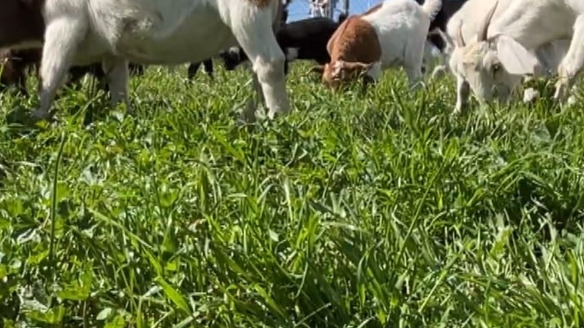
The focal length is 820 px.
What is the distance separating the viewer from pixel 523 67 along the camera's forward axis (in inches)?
236

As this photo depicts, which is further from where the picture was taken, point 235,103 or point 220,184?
point 235,103

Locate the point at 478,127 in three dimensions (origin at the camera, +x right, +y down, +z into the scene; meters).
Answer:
(0.89, -0.18, 3.92)

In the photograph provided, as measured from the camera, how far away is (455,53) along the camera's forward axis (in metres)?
6.98

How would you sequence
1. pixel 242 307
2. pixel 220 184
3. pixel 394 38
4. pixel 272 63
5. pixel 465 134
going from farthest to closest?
1. pixel 394 38
2. pixel 272 63
3. pixel 465 134
4. pixel 220 184
5. pixel 242 307

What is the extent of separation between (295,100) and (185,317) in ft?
13.2

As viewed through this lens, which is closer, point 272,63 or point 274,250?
point 274,250

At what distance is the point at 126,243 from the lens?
223cm

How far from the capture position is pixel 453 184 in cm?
283

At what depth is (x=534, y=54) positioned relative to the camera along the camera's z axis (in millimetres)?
6945

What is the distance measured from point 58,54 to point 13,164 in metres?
1.93

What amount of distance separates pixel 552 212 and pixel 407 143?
71 cm

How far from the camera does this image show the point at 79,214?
2346 millimetres

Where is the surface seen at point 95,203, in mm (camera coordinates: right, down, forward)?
(-618, 124, 2558)

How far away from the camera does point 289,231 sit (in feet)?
7.38

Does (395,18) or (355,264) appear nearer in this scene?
(355,264)

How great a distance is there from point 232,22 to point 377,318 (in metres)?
3.28

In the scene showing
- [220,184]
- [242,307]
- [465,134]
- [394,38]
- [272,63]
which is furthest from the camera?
[394,38]

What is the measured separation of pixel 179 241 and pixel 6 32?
409cm

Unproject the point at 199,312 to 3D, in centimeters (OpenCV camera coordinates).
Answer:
(-22, 34, 191)

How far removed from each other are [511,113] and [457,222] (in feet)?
5.71

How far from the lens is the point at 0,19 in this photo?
575 cm

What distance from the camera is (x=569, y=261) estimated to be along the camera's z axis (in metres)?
2.19
